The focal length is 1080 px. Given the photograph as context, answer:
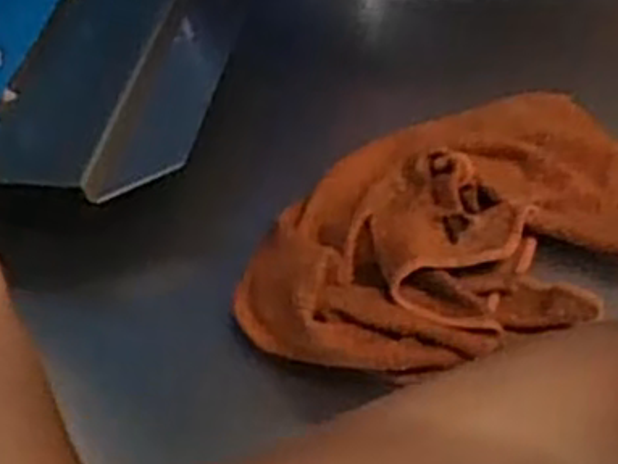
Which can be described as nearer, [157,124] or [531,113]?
[531,113]

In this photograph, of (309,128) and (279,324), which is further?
(309,128)

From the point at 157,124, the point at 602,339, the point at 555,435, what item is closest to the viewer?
the point at 555,435

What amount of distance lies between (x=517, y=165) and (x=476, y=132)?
0.031 m

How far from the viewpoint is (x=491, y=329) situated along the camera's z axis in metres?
0.444

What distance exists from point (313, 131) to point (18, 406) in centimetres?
62.3

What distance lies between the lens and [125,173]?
0.653 metres

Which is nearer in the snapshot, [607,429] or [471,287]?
[607,429]

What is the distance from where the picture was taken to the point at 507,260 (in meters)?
0.468

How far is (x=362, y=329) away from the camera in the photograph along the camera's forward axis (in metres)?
0.437

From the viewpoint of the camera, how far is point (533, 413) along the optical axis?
12.18 inches

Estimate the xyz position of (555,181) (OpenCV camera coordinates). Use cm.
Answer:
(11.5, -2.4, 49.7)

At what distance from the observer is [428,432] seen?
0.287 metres

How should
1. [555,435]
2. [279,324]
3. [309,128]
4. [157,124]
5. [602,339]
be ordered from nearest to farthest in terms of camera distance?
[555,435] → [602,339] → [279,324] → [157,124] → [309,128]

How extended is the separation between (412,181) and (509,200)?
45 mm

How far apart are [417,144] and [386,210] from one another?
0.068 meters

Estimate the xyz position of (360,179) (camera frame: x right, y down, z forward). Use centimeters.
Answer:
(2.4, -2.5, 50.7)

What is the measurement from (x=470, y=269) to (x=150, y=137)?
10.26 inches

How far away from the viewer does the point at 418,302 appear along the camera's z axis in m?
0.448

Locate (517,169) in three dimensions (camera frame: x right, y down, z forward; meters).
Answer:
(0.097, -0.029, 0.499)

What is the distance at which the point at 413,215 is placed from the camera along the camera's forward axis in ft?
1.519

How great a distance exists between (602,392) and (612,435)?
13 millimetres

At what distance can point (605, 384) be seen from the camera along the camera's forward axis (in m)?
0.323
